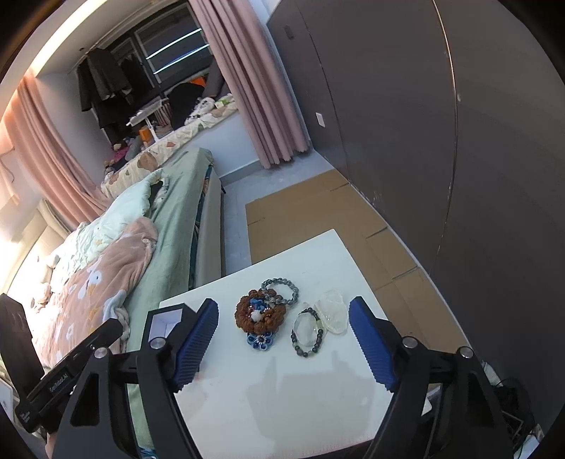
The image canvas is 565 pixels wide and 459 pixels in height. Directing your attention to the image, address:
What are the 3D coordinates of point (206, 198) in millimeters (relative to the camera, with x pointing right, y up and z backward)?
(-450, 251, -1206)

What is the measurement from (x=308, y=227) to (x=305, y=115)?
986mm

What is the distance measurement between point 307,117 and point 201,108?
3.042 ft

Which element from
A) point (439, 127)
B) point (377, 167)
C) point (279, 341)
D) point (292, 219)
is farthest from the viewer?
point (292, 219)

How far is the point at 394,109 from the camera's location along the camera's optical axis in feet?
1.692

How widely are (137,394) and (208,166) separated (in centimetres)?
152.5

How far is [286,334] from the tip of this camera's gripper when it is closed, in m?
0.222

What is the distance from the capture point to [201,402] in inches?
10.63

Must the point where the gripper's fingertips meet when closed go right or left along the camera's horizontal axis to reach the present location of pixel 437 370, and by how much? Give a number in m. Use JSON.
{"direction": "right", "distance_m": 0.059}

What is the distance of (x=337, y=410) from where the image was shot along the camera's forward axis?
0.212 metres

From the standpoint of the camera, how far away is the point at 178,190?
3.209 feet

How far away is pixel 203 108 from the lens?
1516 millimetres

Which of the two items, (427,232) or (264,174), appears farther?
(264,174)

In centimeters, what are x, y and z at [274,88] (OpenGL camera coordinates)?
(-6.3, 112.8, -131.4)

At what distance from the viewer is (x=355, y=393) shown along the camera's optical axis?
0.221 m

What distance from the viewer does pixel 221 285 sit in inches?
17.33

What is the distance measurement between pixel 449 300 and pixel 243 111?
164.6 cm

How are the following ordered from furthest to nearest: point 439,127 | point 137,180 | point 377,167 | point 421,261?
point 137,180
point 377,167
point 421,261
point 439,127

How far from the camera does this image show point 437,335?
21.74 inches

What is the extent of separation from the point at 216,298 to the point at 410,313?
0.652 meters

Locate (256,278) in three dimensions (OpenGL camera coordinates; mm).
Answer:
(-52, -72, -424)

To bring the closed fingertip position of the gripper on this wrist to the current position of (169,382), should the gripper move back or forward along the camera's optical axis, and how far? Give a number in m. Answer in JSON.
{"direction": "back", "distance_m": 0.071}

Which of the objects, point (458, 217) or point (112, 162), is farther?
point (112, 162)

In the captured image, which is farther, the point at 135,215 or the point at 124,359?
the point at 135,215

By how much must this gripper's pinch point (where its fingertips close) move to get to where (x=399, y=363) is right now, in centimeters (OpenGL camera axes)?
(4.4, -1.1, 6.4)

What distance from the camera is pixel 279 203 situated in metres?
1.389

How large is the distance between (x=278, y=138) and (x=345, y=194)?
73.2 centimetres
